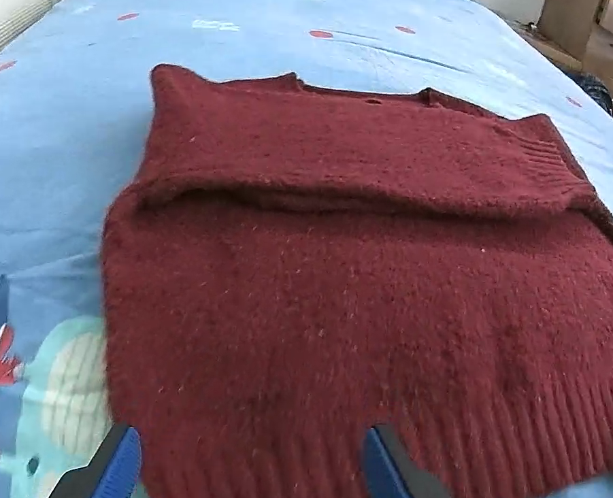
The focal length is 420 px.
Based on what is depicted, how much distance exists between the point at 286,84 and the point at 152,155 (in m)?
0.173

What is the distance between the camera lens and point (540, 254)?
0.909ft

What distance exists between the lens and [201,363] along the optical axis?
7.36 inches

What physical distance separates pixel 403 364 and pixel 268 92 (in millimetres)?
269

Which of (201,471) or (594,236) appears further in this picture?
(594,236)

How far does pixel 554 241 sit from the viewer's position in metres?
0.295

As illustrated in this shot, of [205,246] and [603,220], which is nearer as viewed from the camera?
[205,246]

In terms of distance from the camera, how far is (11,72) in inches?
17.78

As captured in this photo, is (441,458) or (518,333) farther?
(518,333)

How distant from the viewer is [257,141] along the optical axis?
11.68 inches

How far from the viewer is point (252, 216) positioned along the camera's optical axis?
258 millimetres

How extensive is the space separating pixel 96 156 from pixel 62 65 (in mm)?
268

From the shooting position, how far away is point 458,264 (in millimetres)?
247

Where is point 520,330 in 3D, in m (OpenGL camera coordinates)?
(0.127, -0.042, -0.222)

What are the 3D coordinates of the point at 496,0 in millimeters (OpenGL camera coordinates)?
(959, 1246, -1635)

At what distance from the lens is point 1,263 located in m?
0.223

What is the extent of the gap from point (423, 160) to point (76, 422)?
11.48 inches
